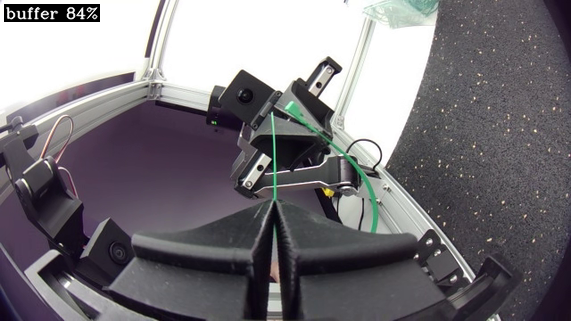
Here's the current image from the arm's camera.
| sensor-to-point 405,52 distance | 45.0 cm |
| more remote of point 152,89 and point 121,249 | Point 152,89 |
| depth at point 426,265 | 20.3 cm |
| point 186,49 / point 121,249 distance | 74.2 cm |
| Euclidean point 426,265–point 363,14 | 67.2 cm |
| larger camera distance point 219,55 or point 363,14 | Point 219,55 |
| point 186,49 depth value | 64.4 cm |
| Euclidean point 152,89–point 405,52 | 85.7 cm |
